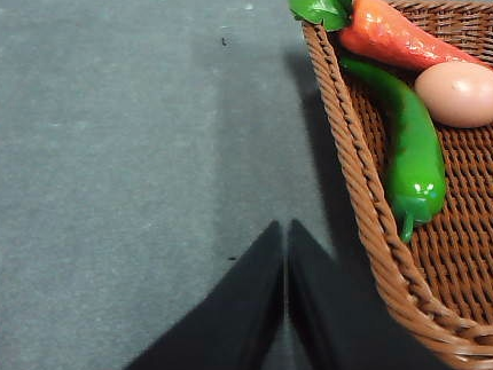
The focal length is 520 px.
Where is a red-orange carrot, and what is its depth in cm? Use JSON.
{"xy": [416, 42], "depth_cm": 36.1}
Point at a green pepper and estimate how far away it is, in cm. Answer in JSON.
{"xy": [411, 143], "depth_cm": 28.3}
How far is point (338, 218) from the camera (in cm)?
29.3
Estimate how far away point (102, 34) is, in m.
0.465
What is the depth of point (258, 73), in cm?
42.4
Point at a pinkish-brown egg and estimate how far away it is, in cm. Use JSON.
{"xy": [462, 95], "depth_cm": 33.0}
